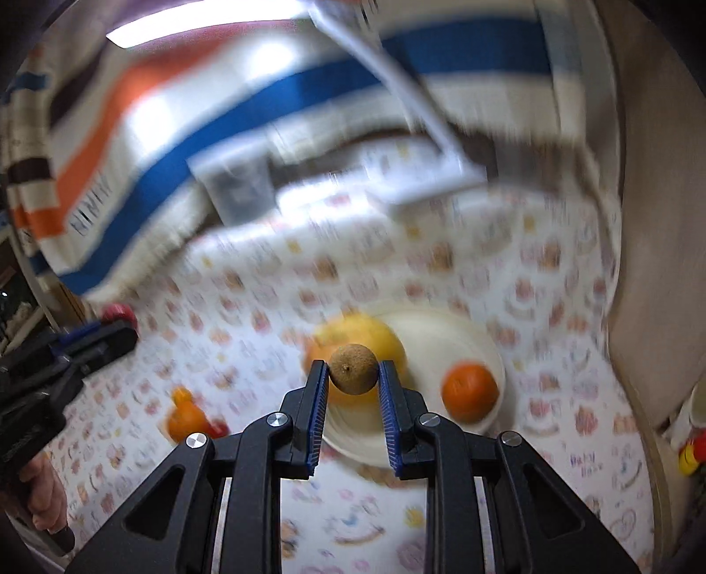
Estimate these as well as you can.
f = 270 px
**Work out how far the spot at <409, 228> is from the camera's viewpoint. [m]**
Around 0.267 m.

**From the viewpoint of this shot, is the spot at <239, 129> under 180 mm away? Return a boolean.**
False

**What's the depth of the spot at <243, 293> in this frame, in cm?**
Around 35.2 cm.

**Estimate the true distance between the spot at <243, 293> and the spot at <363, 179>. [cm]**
Around 21.9 cm.

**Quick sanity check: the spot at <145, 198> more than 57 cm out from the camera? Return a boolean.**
False

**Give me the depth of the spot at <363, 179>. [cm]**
Around 30.2 cm.

